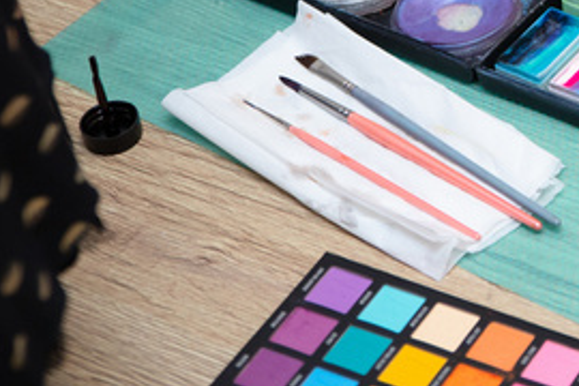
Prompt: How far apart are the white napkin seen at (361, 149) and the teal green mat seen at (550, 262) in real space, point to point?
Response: 0.12 m.

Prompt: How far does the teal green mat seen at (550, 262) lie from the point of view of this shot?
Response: 1.29 m.

